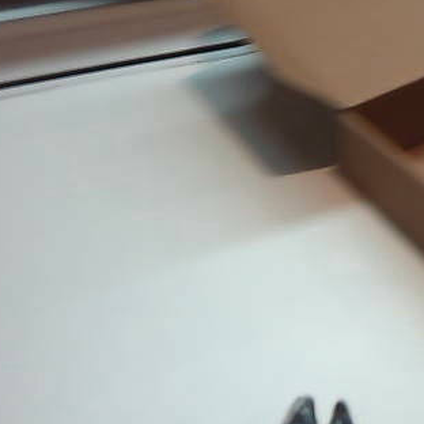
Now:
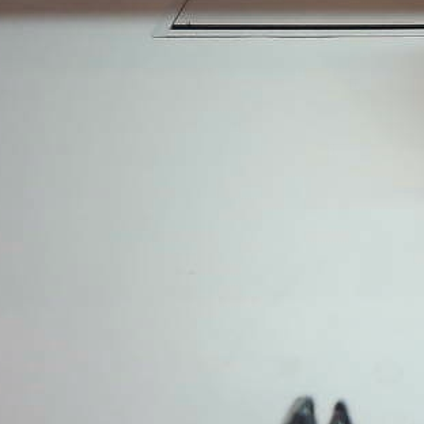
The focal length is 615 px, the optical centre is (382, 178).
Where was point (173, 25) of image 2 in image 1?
out of view
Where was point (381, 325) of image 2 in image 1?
[123, 410]
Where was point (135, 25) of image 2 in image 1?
out of view
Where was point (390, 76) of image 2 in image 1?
[121, 124]
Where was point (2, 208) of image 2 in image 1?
out of view
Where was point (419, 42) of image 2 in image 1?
[150, 77]
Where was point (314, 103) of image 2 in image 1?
[40, 174]
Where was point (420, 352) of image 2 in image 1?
out of view
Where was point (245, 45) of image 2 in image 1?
out of view
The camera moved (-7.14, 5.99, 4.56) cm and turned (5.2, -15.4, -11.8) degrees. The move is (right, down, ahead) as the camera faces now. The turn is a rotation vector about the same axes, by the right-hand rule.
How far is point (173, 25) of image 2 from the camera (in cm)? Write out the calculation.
Same point in image 1: out of view, so can't triangulate
Depth ≈ 60.0 cm
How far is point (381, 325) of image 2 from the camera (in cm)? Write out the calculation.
Same point in image 1: (123, 410)
Lens distortion: small
With the camera's turn undone = (123, 410) rotated by (-5.2, 15.4, 11.8) degrees = (251, 414)
Disparity in x = 251 − 381 = -130 px
Pixels from centre = 251 − 382 = -131 px
Depth = (focal length × move right − pixels from centre × move ahead) / disparity = (615 × (-7.14) − (-131) × 4.56) / (-130) = (-4391.1 − (-597.36)) / (-130) = -3793.74 / (-130) = 29.2 cm
